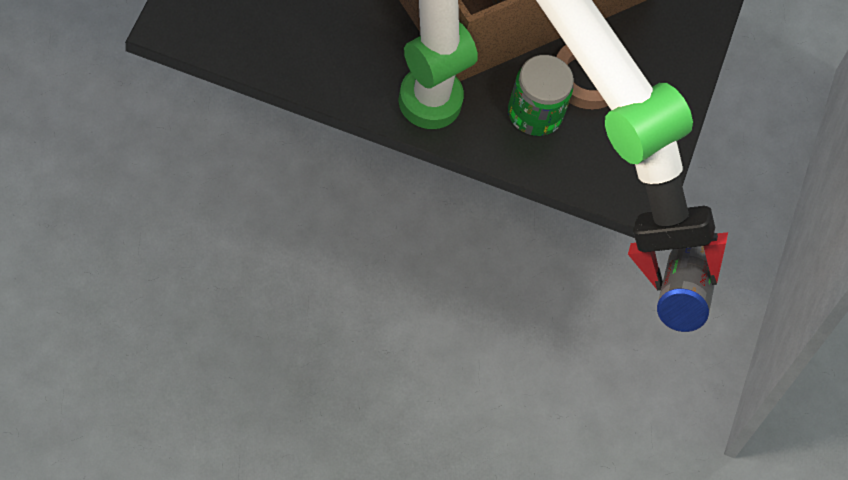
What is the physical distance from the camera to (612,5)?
2.845 metres

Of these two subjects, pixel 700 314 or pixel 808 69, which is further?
pixel 808 69

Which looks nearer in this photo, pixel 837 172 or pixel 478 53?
pixel 478 53

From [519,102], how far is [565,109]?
73 mm

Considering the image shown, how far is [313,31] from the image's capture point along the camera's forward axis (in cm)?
279.8

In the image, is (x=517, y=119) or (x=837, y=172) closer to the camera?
(x=517, y=119)

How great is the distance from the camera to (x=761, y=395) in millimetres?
3060

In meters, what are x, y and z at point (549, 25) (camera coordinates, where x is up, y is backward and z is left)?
(0.329, -2.786, -0.193)

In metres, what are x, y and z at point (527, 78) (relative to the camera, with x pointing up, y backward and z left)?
(0.238, -2.679, -0.153)

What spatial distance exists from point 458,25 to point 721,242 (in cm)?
53.9

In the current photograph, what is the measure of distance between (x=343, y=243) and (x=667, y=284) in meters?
1.130

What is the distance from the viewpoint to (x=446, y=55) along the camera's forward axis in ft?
8.547

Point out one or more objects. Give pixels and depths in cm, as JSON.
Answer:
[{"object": "jar", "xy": [541, 95], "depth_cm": 266.8}]

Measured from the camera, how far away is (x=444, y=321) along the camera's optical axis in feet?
10.807

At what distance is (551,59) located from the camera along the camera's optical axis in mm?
2699

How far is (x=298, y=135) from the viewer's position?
343.5 centimetres

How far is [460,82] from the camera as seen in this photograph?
2749mm

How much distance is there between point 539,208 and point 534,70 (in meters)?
0.763
